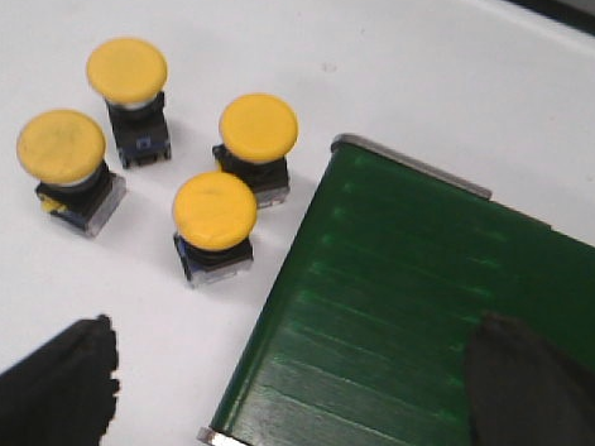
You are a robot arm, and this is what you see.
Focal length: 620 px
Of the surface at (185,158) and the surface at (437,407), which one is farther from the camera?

the surface at (185,158)

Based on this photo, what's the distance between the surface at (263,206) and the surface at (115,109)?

9.9 centimetres

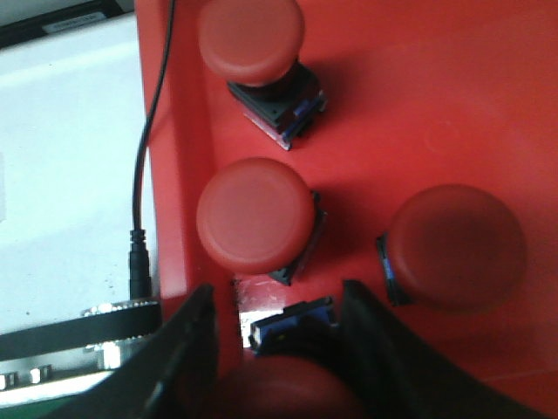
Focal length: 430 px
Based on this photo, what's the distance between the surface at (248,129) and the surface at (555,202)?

15.1 centimetres

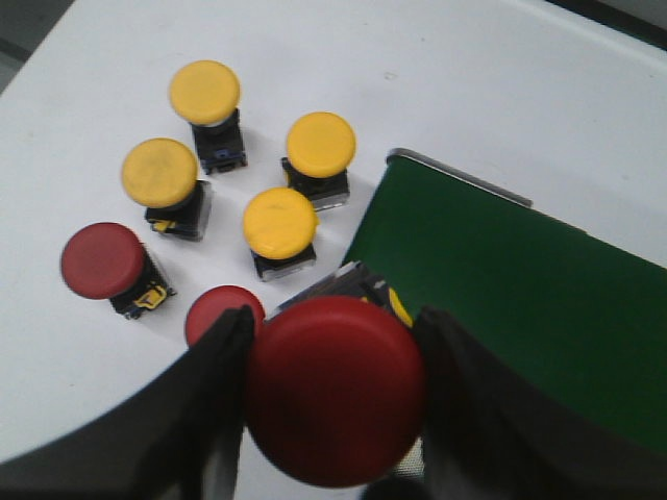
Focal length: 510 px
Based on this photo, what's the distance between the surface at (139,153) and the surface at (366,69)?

18.4 centimetres

